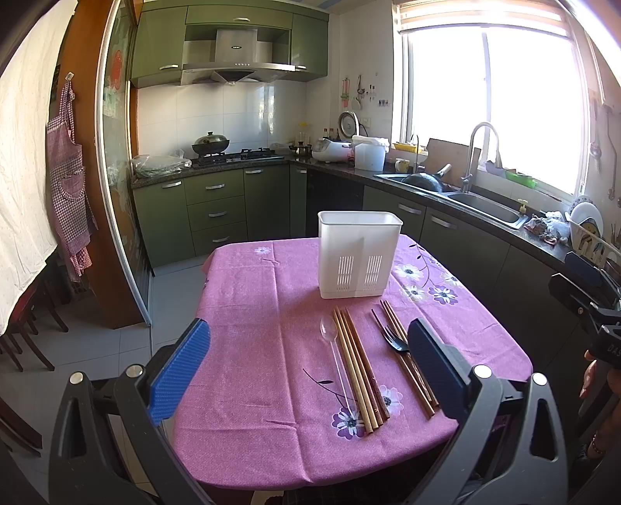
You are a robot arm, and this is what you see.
Determine whether the black fork at pixel <394, 340> is positioned at a distance of less than 160 mm from the camera. (yes/no)
Answer: no
depth from camera for the purple flowered cloth at pixel <248, 350>
In millimetres, please.
Answer: Approximately 343 mm.
How far is the white slotted utensil holder at pixel <359, 255> from where the picture was taken (millimetres)?
Answer: It's about 411 mm away.
Hey, which is nearer the camera, the spot at <446, 247> or the spot at <173, 244>?
Answer: It looks like the spot at <446, 247> is nearer.
